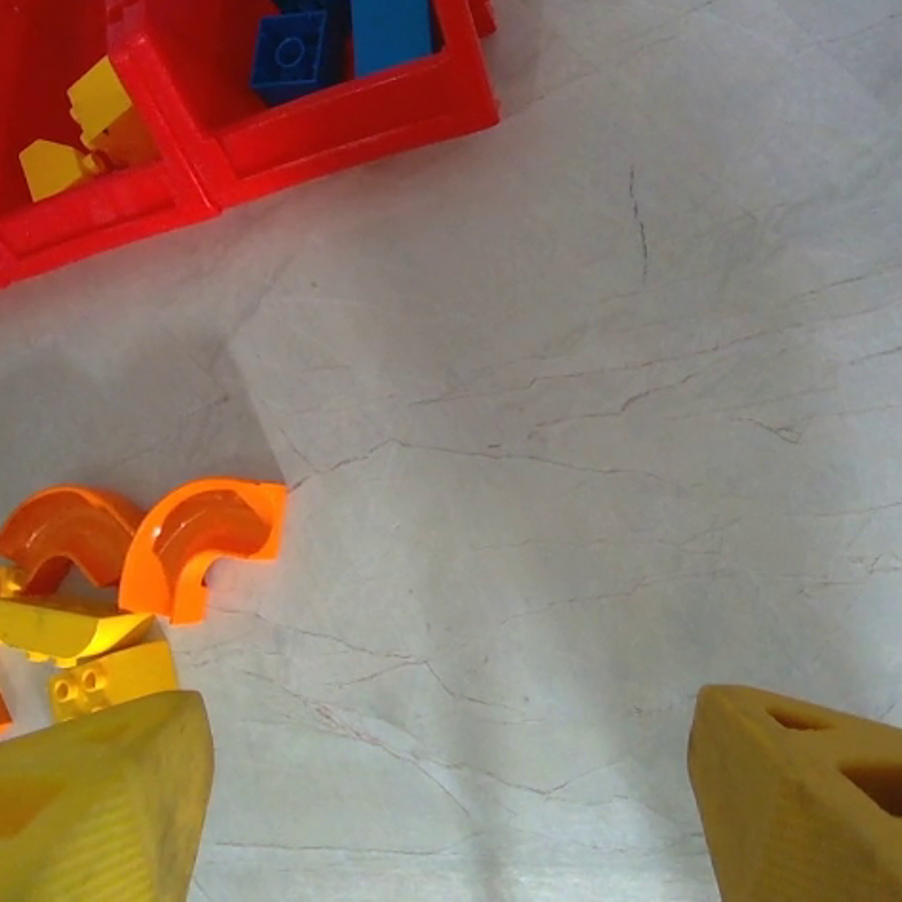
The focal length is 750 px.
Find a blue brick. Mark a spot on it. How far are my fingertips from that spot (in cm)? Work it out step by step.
Where the fingertips would meet: pixel (448, 729), depth: about 9.3 cm
Blue brick: pixel (299, 46), depth: about 30.6 cm
Forward = object depth - fingertip depth = 30.6 - 9.3 = 21.3 cm
Right of the fingertips: about -5.8 cm
Down from the fingertips: about -20.1 cm
Straight-line distance = sqrt(forward^2 + right^2 + down^2) = sqrt(21.3^2 + (-5.8)^2 + (-20.1)^2) = 29.9 cm
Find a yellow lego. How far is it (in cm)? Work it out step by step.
Location: (137, 672)
Opposite edges: (50, 697), (173, 663)
Apparent size = sqrt((173 - 50)^2 + (697 - 663)^2) = 128 px
True size: about 5.3 cm
Distance = focal length * true size / apparent size = 750 * 5.3 / 128 = 31.1 cm
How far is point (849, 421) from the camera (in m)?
0.240
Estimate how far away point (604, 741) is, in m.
0.256
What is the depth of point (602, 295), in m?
0.275
